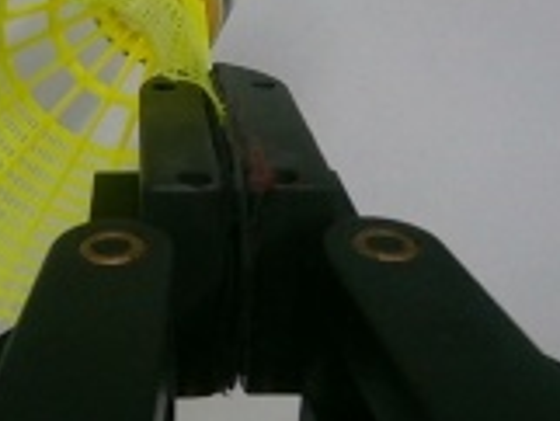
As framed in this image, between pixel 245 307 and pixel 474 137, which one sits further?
pixel 474 137

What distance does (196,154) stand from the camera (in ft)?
0.315

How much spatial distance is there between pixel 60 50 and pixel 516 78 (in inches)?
4.82

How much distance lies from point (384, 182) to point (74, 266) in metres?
0.134

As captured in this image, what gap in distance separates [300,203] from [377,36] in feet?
0.421

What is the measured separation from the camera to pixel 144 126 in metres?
0.103

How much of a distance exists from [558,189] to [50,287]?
0.169 metres

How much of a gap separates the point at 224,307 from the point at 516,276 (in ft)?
0.429

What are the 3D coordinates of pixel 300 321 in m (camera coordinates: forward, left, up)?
(0.090, -0.002, -0.013)

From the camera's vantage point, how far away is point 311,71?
0.658ft

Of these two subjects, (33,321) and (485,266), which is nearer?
(33,321)

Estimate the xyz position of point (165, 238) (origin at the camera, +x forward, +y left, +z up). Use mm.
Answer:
(81, 13, -3)

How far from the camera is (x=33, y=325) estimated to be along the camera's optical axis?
0.066 m

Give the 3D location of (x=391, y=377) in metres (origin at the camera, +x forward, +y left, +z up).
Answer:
(0.067, -0.009, -0.014)

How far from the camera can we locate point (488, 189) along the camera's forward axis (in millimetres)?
206

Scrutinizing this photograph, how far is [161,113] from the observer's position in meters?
0.110

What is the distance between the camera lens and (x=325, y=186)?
0.092 metres

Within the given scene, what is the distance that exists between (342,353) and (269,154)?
3.0cm

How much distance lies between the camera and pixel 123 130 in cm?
18.3

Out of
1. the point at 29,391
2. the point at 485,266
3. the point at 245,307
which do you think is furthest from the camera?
the point at 485,266

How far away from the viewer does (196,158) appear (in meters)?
0.095

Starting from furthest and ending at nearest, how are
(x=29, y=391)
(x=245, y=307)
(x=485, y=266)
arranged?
(x=485, y=266), (x=245, y=307), (x=29, y=391)

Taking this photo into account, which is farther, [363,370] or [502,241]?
[502,241]
